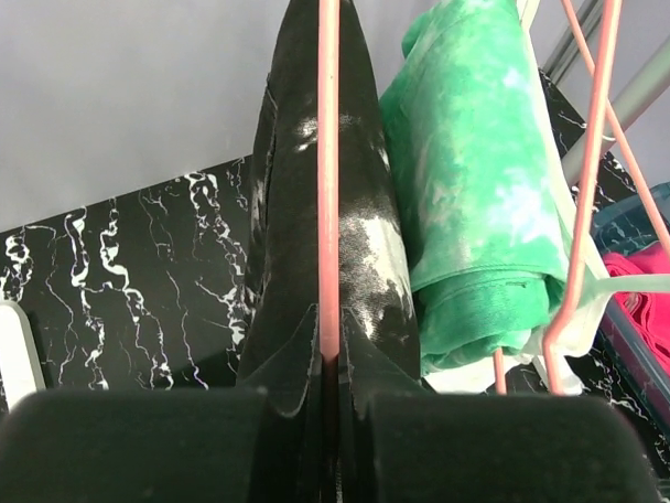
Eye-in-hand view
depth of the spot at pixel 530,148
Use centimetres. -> 21.0 centimetres.
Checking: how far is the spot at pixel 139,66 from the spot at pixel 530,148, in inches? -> 15.2 inches.
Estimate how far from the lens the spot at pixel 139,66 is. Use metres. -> 0.426 metres.
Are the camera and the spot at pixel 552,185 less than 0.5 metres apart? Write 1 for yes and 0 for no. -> 1
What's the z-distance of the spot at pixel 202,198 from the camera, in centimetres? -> 57.9 centimetres.
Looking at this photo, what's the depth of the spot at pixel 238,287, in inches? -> 20.8 inches.
